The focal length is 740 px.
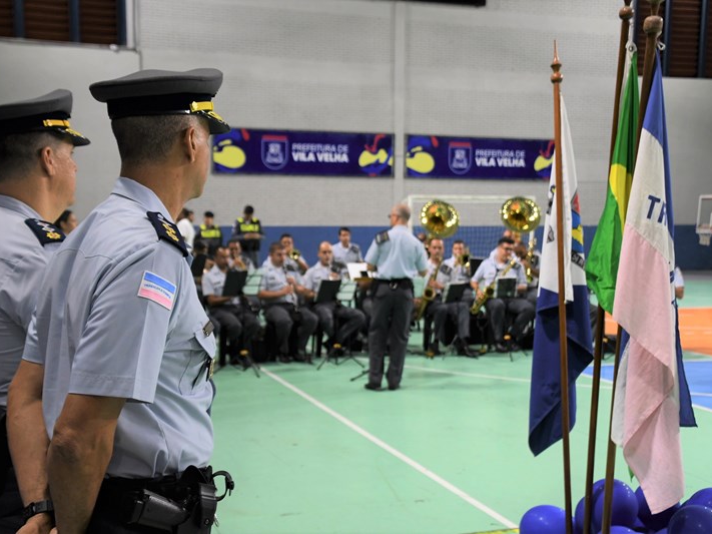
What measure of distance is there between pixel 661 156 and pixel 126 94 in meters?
2.21

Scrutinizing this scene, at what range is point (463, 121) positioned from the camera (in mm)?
21221

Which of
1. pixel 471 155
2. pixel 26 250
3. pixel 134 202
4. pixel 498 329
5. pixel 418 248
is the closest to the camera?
pixel 134 202

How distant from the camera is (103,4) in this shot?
18.6m

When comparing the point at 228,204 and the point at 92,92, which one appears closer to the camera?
the point at 92,92

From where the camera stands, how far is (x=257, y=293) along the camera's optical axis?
1115 cm

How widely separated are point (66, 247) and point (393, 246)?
693 cm

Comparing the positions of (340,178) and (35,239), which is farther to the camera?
(340,178)

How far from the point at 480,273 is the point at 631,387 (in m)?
8.99

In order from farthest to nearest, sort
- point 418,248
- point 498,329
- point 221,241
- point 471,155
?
1. point 471,155
2. point 221,241
3. point 498,329
4. point 418,248

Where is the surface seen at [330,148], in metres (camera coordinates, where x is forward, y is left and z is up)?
(20.13, 0.68, 3.22)

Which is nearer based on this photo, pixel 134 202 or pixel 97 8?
pixel 134 202

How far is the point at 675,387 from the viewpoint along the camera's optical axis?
310cm

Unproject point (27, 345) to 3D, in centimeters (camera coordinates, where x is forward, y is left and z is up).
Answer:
(199, 89, -21)

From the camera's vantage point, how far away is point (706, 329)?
13345 mm

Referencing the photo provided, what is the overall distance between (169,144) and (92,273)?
0.41 meters

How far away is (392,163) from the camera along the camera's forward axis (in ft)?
68.0

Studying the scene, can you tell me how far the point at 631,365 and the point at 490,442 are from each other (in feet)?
12.4

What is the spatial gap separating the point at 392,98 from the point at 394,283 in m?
12.8

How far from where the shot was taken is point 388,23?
20365 millimetres

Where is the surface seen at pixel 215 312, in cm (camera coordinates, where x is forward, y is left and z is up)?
(1034, 197, -63)

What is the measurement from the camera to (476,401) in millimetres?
8286

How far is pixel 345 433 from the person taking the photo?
22.8 ft
